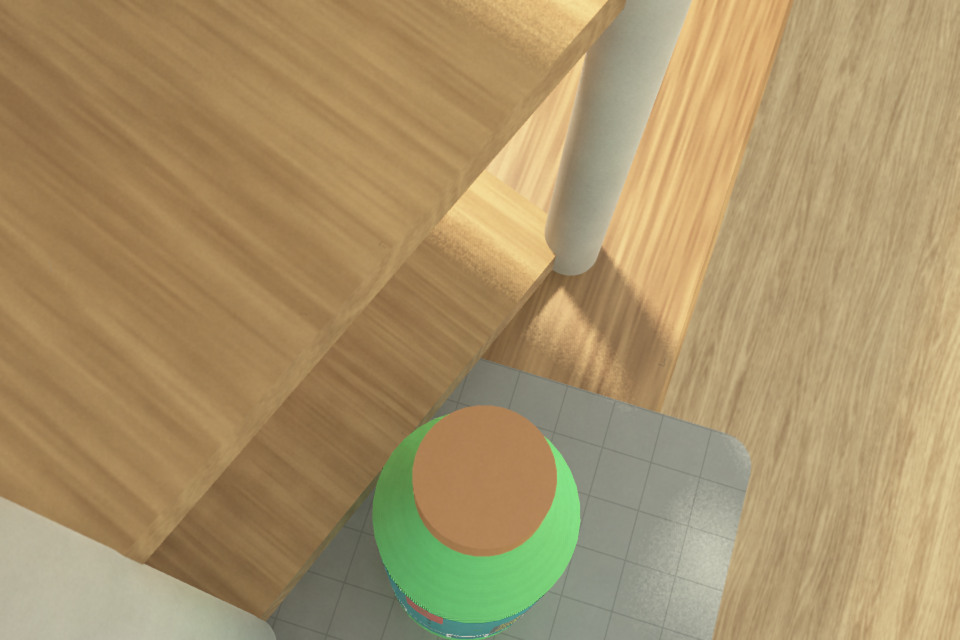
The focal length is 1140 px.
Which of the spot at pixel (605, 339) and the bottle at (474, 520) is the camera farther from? spot at pixel (605, 339)
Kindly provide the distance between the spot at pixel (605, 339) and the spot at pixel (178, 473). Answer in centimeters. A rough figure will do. 23
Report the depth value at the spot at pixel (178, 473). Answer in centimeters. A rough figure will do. 21
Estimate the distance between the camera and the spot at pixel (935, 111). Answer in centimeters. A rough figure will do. 146
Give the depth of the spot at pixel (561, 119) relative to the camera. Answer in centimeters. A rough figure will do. 44
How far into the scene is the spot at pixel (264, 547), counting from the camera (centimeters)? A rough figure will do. 37
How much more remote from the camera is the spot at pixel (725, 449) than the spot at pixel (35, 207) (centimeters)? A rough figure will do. 18
